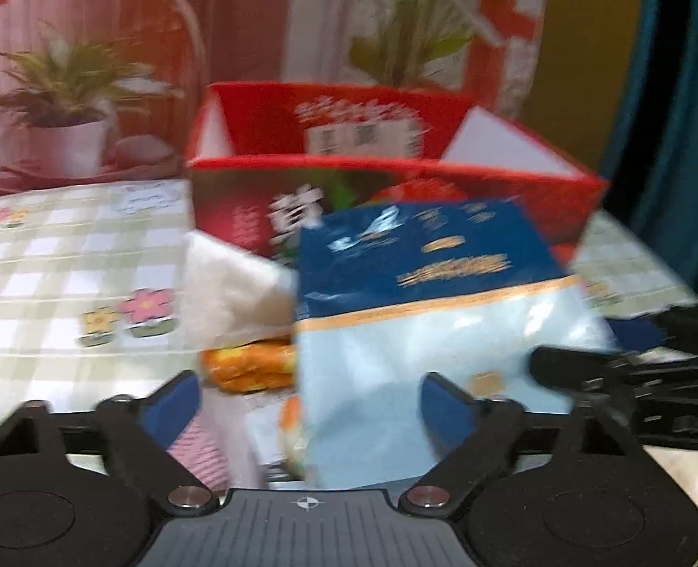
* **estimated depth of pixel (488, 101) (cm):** 57.0
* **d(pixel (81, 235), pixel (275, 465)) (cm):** 30.4
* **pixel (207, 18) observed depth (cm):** 41.4
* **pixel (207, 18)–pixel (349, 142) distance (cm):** 25.6
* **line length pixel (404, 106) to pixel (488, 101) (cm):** 24.4
